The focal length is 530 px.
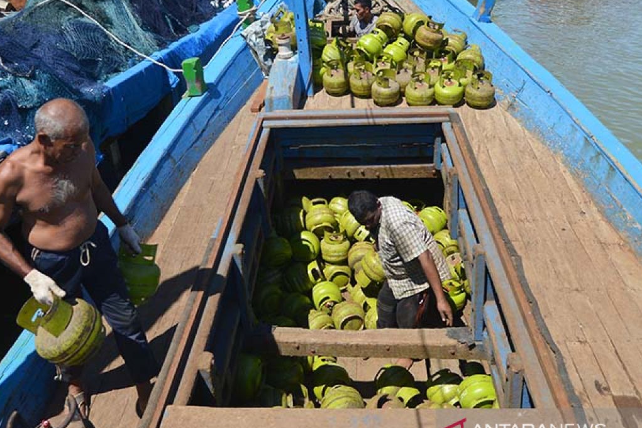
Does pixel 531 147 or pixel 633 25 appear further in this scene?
pixel 633 25

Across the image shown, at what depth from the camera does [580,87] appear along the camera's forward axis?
536 inches

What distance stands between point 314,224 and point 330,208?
359 millimetres

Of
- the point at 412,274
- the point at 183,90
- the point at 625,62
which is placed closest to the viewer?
the point at 412,274

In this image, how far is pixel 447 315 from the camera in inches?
158

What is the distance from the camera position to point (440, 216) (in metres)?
5.58

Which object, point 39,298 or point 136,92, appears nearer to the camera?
point 39,298

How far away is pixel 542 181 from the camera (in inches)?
199

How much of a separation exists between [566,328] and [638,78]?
1295 cm

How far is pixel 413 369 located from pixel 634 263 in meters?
2.05

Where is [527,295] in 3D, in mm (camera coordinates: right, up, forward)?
(1235, -489, 3176)

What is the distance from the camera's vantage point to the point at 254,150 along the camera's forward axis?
16.4 feet

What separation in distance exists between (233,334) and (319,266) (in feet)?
6.90

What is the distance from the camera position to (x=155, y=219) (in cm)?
483

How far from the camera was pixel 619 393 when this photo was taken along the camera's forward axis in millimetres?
3171

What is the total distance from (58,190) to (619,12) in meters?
22.8

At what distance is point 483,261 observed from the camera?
3.67m

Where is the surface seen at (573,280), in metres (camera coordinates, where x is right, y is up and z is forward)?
(1.88, -0.50, 3.95)

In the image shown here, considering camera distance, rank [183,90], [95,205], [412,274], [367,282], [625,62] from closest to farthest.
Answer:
[95,205], [412,274], [367,282], [183,90], [625,62]

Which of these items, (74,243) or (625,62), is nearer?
(74,243)

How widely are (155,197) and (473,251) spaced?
2898 mm

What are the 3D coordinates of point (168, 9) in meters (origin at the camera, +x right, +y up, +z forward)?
(-3.45, 4.63, 11.85)

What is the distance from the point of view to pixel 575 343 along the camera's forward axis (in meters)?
3.49
